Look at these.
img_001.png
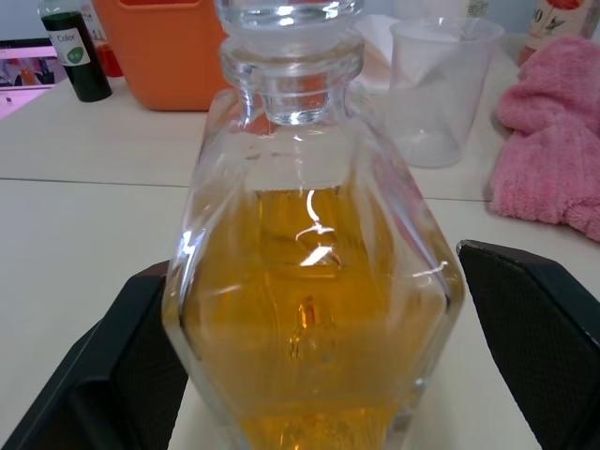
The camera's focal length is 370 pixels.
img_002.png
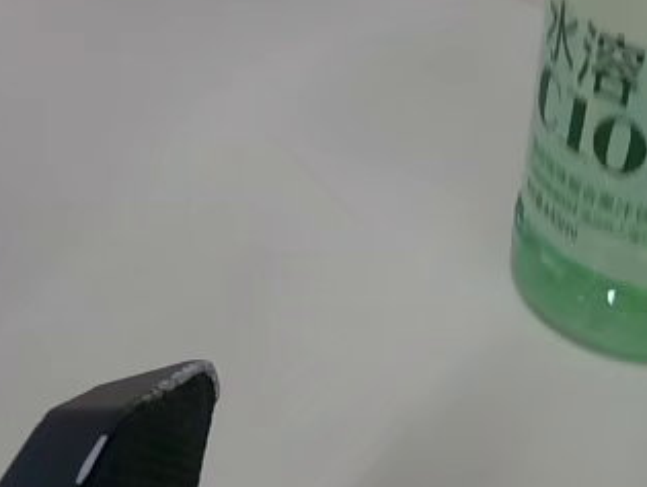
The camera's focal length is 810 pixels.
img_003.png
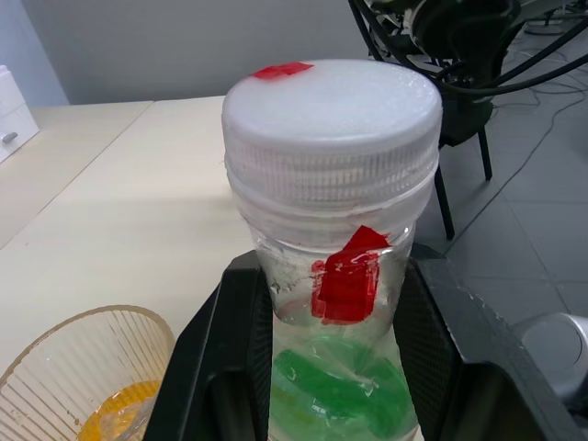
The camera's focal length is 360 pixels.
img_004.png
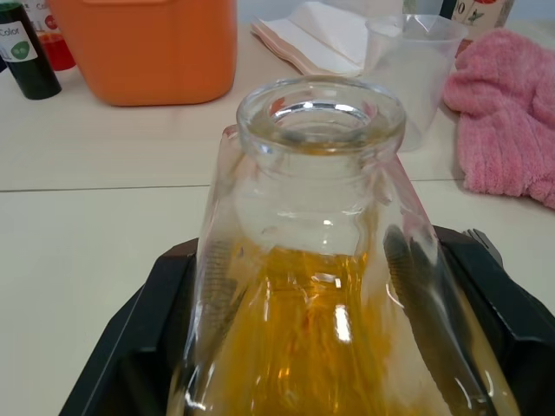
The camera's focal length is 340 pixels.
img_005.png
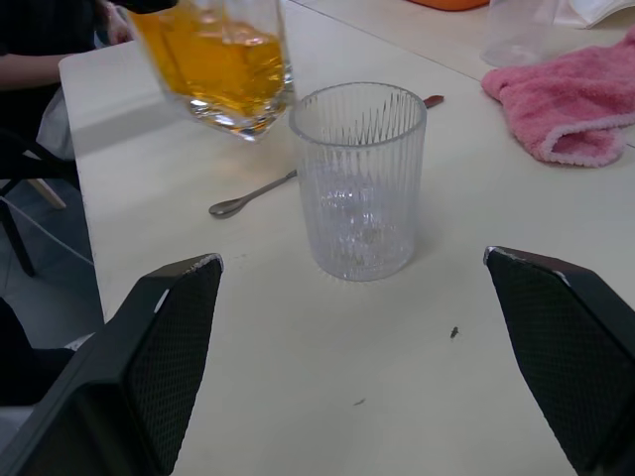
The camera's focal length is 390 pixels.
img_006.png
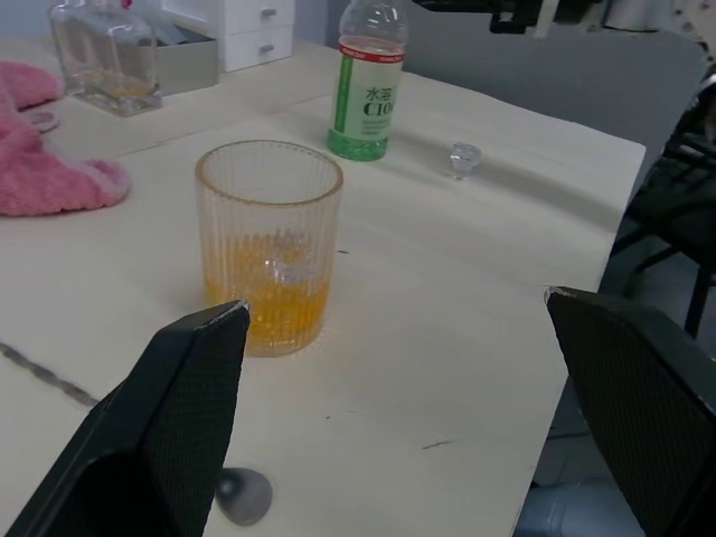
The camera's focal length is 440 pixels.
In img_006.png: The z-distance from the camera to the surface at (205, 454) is 7.3 cm.
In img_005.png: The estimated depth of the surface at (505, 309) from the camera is 9.5 cm.
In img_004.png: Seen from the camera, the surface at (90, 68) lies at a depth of 32.0 cm.
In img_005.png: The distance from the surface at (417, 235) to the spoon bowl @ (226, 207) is 14.0 cm.
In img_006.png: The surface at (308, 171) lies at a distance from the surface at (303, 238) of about 5.2 cm.
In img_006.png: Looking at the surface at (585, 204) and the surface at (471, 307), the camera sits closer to the surface at (471, 307).
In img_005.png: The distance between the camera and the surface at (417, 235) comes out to 25.9 cm.
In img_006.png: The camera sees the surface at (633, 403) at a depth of 7.1 cm.
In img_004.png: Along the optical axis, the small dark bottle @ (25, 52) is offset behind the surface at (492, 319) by 28.1 cm.
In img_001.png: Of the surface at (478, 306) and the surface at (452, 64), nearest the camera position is the surface at (478, 306).
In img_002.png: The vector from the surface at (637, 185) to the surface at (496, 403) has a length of 5.4 cm.
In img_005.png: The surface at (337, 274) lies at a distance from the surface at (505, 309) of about 14.7 cm.
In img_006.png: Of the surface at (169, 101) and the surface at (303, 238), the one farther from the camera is the surface at (169, 101).
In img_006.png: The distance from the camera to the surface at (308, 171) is 23.2 cm.
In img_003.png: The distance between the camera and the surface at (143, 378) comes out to 19.0 cm.
